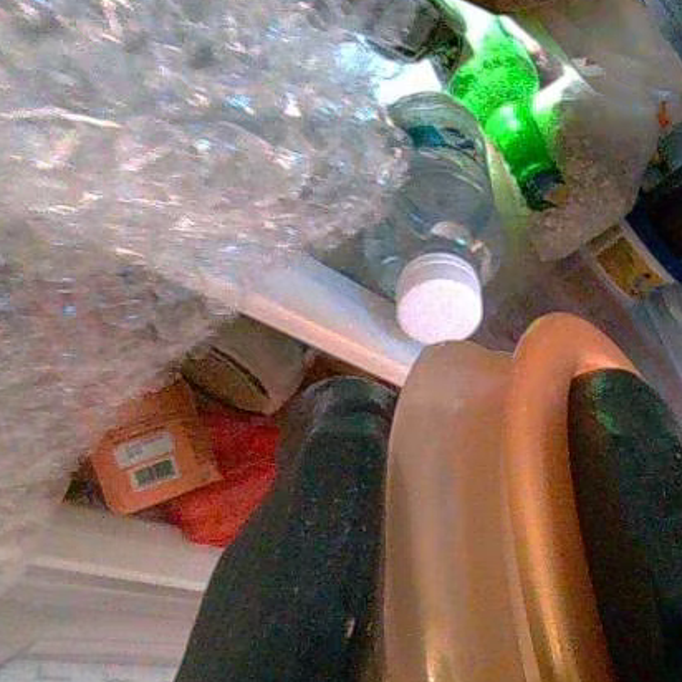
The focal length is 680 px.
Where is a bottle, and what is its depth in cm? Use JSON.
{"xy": [432, 255], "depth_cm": 23.0}
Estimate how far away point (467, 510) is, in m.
0.07
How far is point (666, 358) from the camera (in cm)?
55.1
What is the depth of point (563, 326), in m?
0.11
